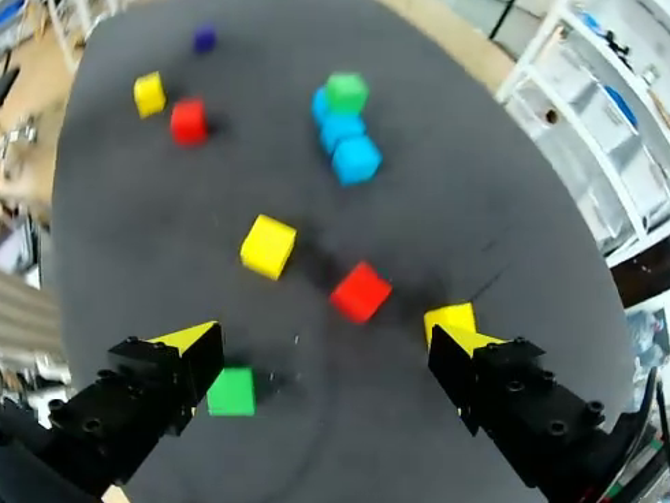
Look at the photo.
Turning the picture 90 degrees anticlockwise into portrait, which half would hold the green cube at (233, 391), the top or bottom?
bottom
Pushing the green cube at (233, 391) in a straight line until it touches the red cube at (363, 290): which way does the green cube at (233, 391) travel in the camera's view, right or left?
right
